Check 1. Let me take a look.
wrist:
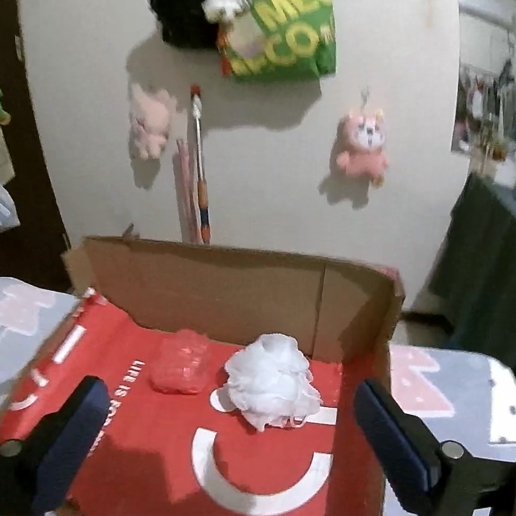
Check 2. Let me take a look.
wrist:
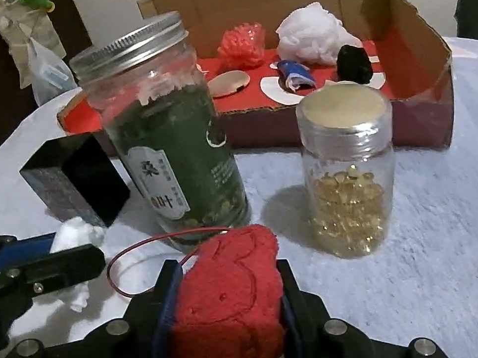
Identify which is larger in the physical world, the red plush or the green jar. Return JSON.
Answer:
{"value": "green jar"}
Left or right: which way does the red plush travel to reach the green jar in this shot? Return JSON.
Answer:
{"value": "left"}
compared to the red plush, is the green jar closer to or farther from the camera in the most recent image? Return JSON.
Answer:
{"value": "farther"}
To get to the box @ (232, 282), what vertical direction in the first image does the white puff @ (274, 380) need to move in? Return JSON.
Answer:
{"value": "up"}
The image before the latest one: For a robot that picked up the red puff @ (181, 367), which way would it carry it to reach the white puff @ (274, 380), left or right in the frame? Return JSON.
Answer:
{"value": "right"}
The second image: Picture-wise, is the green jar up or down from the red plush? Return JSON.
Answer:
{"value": "up"}
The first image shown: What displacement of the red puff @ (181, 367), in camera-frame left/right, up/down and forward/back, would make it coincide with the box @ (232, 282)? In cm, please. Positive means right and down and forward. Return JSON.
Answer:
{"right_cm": 5.2, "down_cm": -8.6, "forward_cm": 1.8}
